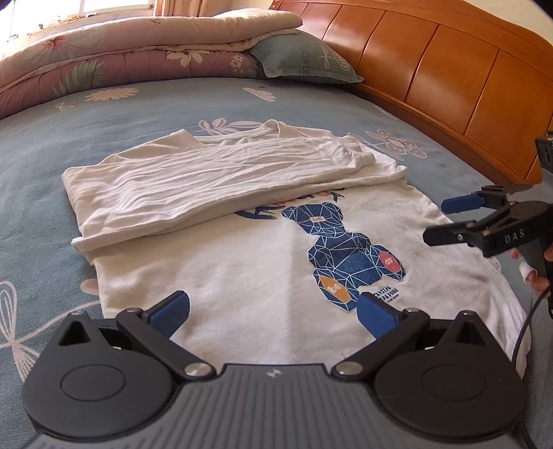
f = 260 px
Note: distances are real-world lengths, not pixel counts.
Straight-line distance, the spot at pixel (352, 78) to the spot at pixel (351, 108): 31.6 cm.
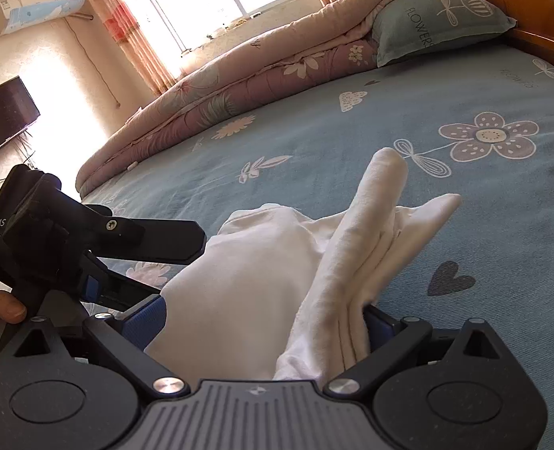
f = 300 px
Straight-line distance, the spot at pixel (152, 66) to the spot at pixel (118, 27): 58.8 cm.
